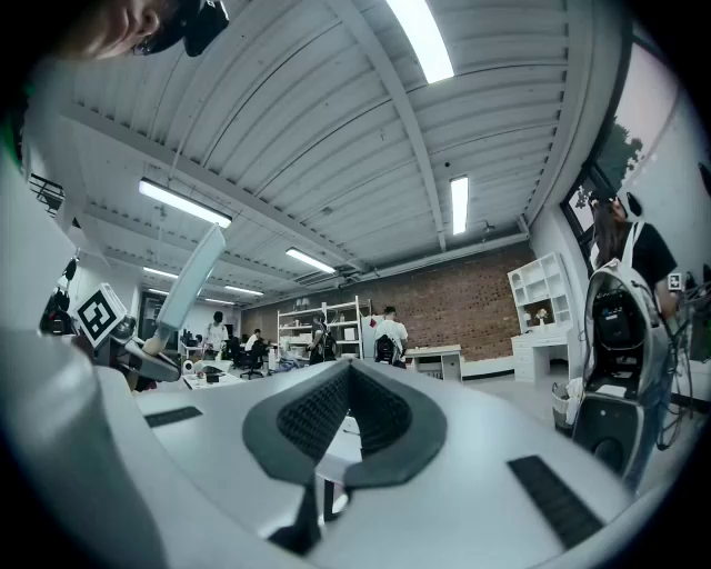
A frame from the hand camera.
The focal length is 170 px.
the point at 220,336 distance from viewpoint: 2693 mm
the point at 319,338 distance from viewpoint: 2733 mm
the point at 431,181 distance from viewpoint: 1669 mm
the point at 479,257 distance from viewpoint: 3180 mm
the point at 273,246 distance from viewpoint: 3199 mm
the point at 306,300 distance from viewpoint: 4863 mm
